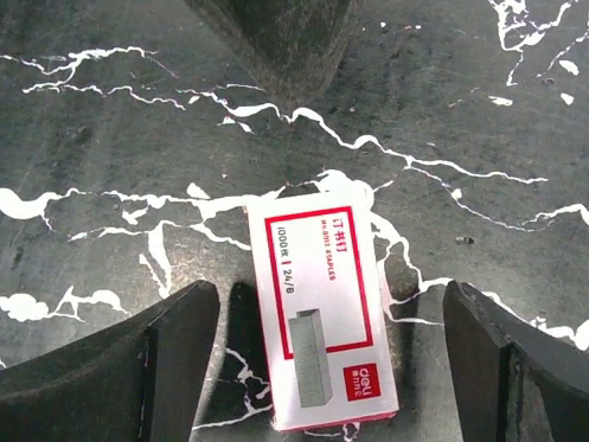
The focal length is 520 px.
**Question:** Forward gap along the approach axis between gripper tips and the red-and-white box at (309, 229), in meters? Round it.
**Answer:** Close to 0.02 meters.

